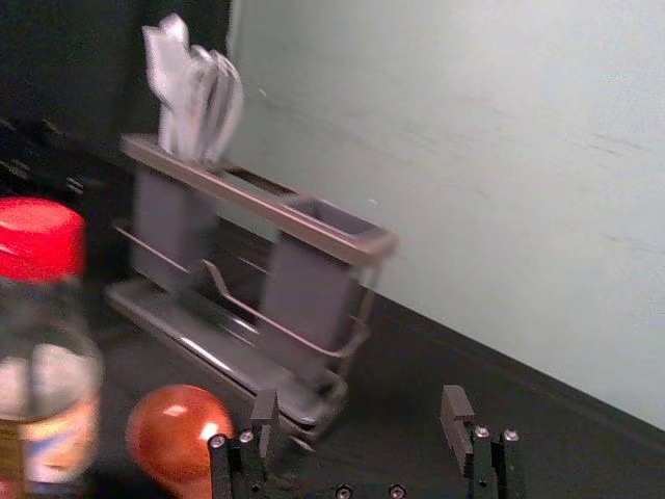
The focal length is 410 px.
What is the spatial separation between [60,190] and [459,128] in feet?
2.080

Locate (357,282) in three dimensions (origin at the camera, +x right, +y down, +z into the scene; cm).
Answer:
(1.8, 2.2, 28.3)

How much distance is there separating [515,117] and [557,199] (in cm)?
15.7

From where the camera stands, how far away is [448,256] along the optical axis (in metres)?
0.812

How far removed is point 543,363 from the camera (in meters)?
0.777

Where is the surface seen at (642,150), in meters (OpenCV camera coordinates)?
(0.486, -0.157, 0.633)

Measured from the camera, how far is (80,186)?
379 mm

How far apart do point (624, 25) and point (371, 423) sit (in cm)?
68.4

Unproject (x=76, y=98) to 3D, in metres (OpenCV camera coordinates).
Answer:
(-0.497, -0.296, 0.789)

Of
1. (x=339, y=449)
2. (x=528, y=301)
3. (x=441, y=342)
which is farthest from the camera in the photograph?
(x=528, y=301)

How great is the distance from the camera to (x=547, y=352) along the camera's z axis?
0.769 m

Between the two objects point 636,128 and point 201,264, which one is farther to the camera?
point 636,128

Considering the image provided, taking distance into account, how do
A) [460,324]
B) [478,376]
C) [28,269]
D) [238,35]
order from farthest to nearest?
1. [238,35]
2. [460,324]
3. [478,376]
4. [28,269]

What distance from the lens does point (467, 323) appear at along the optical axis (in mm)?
829

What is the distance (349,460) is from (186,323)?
188mm

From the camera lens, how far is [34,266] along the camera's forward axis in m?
0.151

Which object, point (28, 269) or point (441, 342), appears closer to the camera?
point (28, 269)

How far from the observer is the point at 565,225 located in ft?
2.314

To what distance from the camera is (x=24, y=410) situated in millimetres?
169

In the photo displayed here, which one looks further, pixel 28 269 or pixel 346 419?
pixel 346 419

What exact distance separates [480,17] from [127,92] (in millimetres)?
694

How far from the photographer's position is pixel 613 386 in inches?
28.67

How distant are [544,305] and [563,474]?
1.474ft
